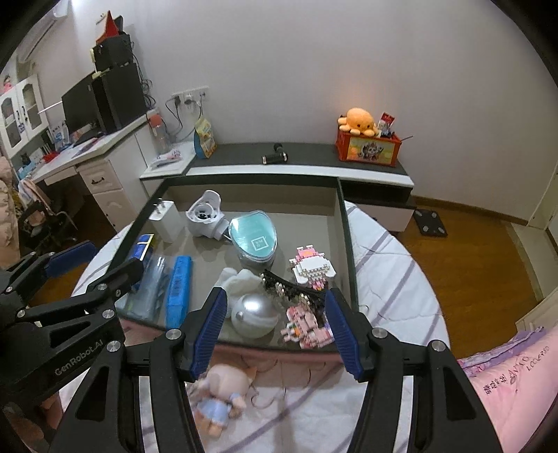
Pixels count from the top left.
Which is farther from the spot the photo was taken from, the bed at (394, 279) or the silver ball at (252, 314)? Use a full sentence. Of the bed at (394, 279) and the silver ball at (252, 314), the more distant from the viewpoint is the bed.
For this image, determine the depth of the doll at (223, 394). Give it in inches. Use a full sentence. The distance from the camera to the doll at (223, 394) is 5.7 inches.
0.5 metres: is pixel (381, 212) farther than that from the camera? Yes.
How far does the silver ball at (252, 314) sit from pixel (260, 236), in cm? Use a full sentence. The silver ball at (252, 314) lies at a distance from pixel (260, 236) of about 9.9 centimetres.
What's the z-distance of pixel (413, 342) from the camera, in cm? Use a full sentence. From the lens, pixel (413, 342) is about 18.4 centimetres away.
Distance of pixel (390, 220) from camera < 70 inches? Yes.
